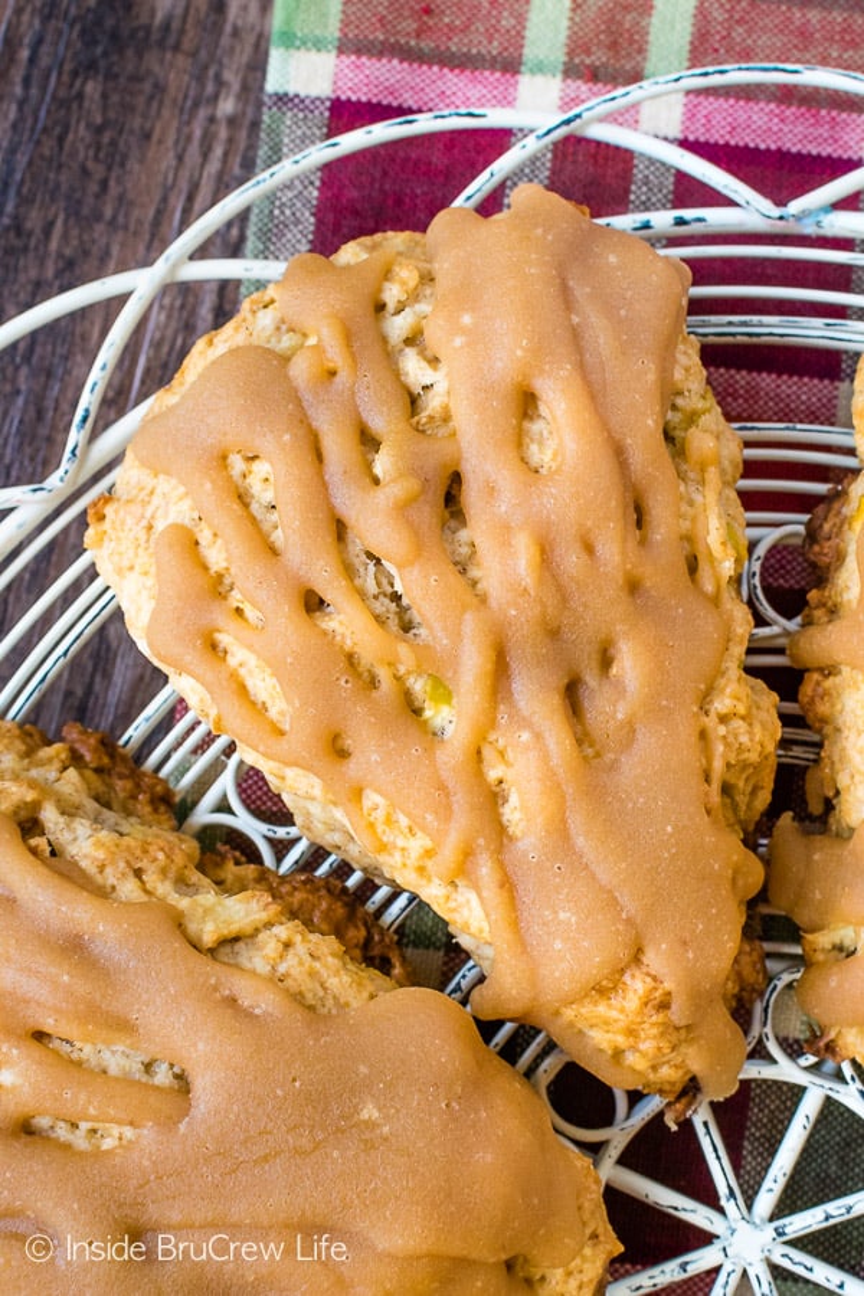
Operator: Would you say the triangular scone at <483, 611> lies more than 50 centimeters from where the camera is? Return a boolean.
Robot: False
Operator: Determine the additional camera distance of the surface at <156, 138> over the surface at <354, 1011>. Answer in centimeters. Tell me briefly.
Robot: Estimated 6.8 centimeters.
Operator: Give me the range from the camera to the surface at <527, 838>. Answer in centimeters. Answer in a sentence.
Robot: The depth is 23.2 centimeters.
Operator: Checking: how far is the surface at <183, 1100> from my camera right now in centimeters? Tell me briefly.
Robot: Depth: 23.2 centimeters.
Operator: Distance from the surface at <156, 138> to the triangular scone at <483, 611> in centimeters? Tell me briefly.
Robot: roughly 11.5 centimeters
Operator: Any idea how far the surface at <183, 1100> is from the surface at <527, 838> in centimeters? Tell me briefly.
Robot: Roughly 5.1 centimeters.
